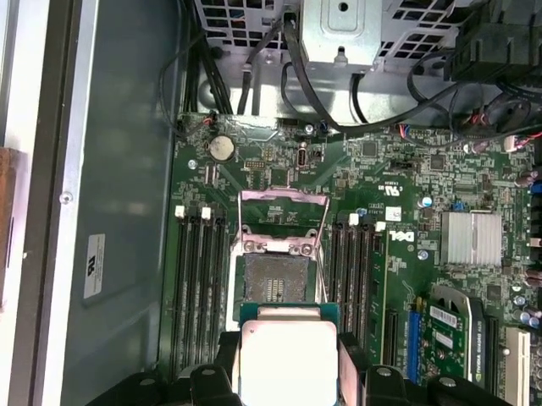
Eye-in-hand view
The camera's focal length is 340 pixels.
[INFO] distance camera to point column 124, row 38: 18.3 centimeters
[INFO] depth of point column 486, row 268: 27.6 centimeters
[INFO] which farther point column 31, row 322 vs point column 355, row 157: point column 355, row 157
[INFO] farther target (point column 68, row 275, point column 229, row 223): point column 229, row 223
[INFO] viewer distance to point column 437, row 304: 23.9 centimeters
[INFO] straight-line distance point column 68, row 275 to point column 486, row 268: 29.8 centimeters
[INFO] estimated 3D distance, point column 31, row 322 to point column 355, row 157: 24.0 centimeters
